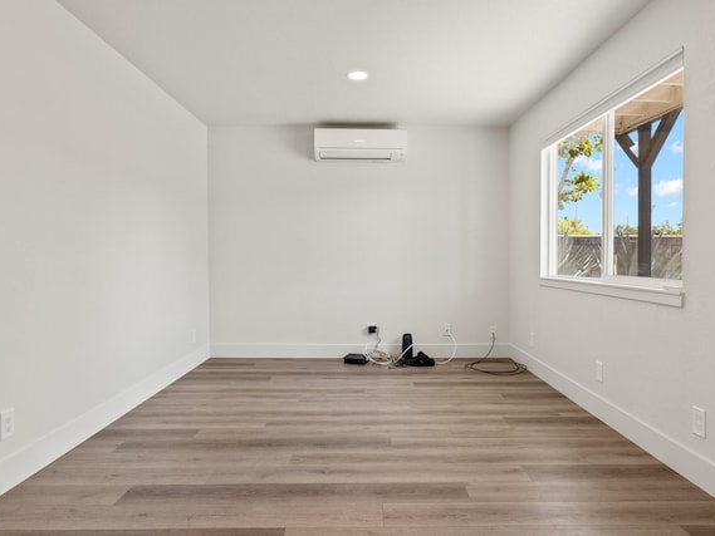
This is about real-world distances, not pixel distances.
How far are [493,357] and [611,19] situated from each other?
3093mm

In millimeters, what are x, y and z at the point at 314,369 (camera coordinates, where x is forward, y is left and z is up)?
(4041, 402, -965)

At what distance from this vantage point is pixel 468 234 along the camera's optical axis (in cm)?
444

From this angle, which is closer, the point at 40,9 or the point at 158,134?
the point at 40,9

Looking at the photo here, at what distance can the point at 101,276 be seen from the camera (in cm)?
264

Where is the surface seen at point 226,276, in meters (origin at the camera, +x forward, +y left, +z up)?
(4.48, 1.36, -0.09)

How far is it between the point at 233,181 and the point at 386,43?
237 cm

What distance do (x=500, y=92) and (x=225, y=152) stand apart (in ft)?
8.97

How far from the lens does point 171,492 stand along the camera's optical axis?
1.91 meters

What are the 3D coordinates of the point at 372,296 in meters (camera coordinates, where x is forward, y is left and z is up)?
(4.47, -0.16, -0.30)

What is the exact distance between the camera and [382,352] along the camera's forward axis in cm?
444

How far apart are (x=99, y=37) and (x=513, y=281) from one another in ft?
12.8

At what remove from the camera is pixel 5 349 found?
194cm

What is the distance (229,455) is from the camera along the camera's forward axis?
2270 mm

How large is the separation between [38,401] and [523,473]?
2.39 meters

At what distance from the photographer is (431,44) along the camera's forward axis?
268cm

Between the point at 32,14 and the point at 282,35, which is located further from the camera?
the point at 282,35

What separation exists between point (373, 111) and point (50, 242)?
2.75m

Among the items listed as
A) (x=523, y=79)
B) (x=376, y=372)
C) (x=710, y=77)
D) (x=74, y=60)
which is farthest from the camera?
(x=376, y=372)

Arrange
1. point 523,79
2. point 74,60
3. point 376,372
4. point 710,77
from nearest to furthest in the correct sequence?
point 710,77 → point 74,60 → point 523,79 → point 376,372

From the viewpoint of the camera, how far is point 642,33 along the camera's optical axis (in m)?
2.29

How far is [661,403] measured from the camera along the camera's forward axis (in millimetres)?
2139

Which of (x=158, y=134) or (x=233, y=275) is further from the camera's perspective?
(x=233, y=275)
